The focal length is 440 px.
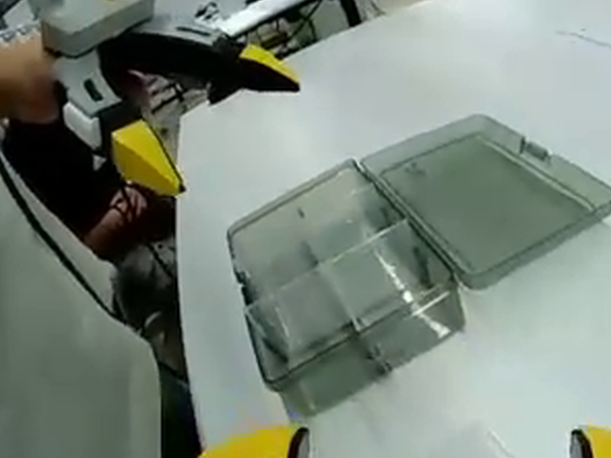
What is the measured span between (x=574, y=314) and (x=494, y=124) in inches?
7.30

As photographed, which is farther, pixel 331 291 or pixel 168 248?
pixel 168 248

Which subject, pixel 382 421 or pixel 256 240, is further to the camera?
pixel 256 240

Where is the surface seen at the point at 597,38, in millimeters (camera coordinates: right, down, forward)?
(373, -267, 448)

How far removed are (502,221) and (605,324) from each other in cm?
10.0

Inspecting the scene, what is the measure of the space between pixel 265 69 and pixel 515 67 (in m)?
0.349

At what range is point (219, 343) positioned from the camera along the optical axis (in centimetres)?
32.6

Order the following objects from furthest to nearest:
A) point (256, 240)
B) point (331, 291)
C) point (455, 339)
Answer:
point (256, 240) > point (331, 291) > point (455, 339)

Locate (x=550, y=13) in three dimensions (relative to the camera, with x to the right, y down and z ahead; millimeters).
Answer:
(378, -366, 572)

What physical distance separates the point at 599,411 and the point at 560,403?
2.1 centimetres

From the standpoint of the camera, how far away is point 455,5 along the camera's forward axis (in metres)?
0.778

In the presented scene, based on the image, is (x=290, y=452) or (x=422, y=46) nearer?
(x=290, y=452)

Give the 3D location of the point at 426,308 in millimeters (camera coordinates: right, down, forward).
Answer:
(62, 41, 216)

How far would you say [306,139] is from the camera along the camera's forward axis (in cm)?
52.5

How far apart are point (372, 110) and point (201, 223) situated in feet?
0.793

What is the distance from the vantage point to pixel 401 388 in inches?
9.03

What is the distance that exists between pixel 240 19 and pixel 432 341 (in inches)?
39.36

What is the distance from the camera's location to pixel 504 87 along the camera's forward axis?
0.431 meters

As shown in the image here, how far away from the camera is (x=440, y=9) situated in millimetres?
779

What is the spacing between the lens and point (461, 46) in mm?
576

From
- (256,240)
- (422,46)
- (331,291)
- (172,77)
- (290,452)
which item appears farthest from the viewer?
(422,46)

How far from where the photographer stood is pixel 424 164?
33.9 centimetres

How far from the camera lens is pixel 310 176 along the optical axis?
0.452 metres
